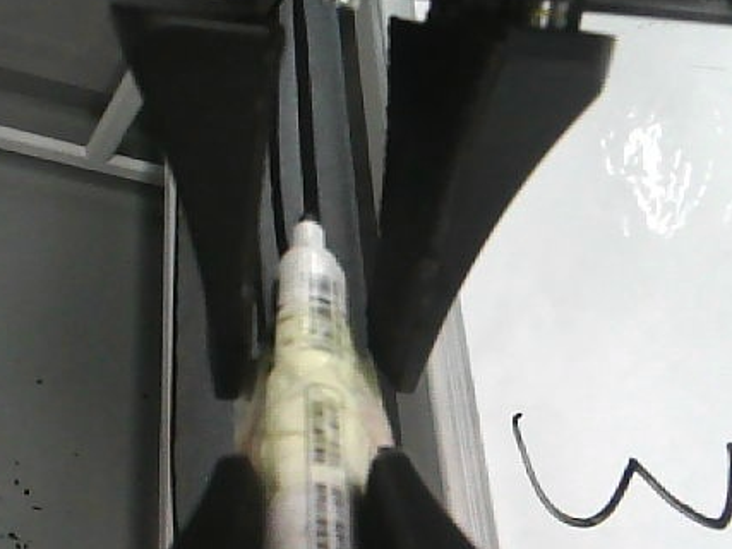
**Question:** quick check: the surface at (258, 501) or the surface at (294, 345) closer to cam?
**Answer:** the surface at (258, 501)

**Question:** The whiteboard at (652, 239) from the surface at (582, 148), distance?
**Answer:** 56 mm

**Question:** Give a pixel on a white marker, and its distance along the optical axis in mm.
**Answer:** (312, 393), 125 mm

